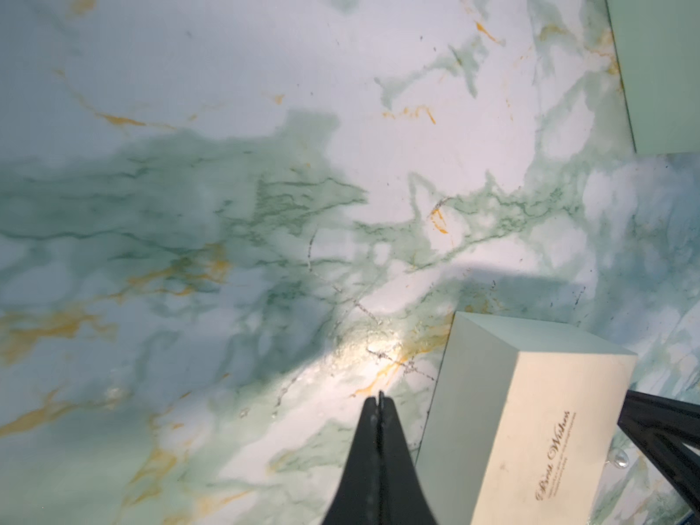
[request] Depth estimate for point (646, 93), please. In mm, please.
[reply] 142
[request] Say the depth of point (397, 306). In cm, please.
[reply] 12.3
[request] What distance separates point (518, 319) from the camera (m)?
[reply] 0.149
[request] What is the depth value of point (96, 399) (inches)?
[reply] 3.6
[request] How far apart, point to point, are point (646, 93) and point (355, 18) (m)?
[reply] 0.163
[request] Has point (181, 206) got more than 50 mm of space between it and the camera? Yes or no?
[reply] yes
